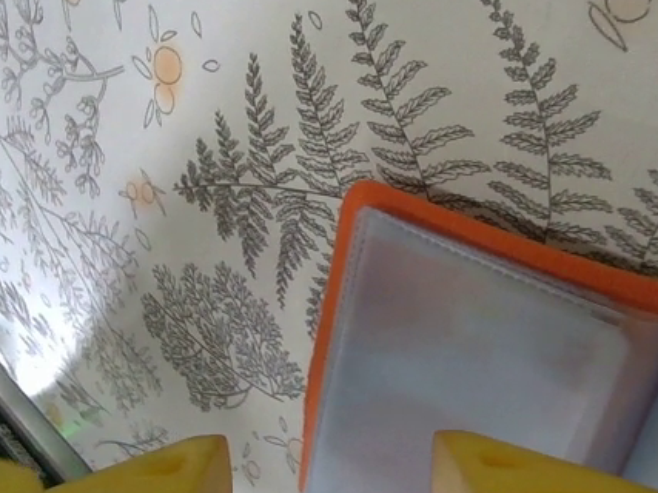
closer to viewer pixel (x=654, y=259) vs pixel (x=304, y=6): Pixel (x=654, y=259).
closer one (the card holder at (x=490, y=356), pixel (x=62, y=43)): The card holder at (x=490, y=356).
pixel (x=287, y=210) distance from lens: 0.161 m.
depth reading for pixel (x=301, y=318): 0.168 m.
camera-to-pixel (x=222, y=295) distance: 0.187 m.
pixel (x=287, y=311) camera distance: 0.170 m.
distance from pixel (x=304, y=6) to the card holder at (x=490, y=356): 0.090 m.
